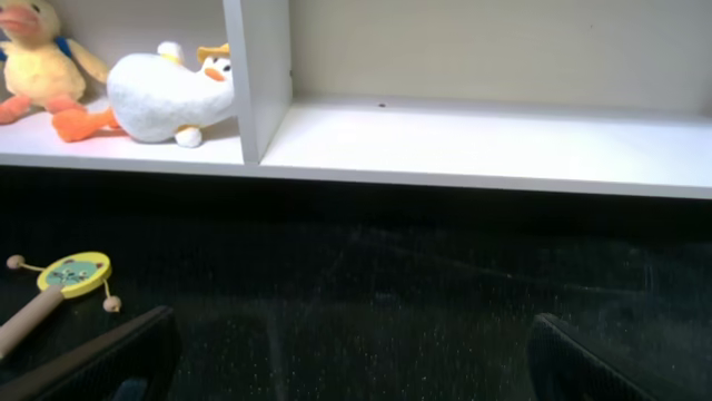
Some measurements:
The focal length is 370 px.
- how much do we translate the arm in the plane perpendicular to the gripper's axis to target the yellow plush duck @ (46,82)
Reply in plain English.
- Jog 315 millimeters to the left and 9 millimeters up.
- What is the remaining forward travel for the fingers to reach the yellow plush duck @ (46,82)? Reply in plain English.
- 298 millimeters forward.
